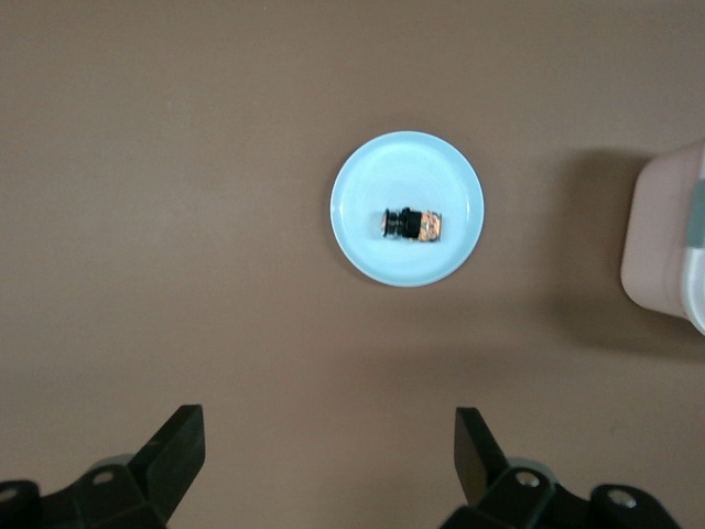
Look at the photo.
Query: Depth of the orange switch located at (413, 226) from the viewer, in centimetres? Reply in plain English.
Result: From the lens, the orange switch located at (413, 226) is about 50.2 cm away.
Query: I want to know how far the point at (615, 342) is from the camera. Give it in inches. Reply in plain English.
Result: From where the picture was taken, the point at (615, 342) is about 21.8 in away.
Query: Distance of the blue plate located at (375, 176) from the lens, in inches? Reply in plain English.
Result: Measured from the camera, the blue plate located at (375, 176) is 20.7 in away.
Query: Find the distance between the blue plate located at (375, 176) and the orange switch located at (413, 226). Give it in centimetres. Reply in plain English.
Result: The blue plate located at (375, 176) and the orange switch located at (413, 226) are 8.1 cm apart.
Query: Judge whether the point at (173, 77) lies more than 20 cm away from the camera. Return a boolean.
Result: true
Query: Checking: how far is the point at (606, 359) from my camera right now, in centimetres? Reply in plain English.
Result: The camera is separated from the point at (606, 359) by 55.3 cm.
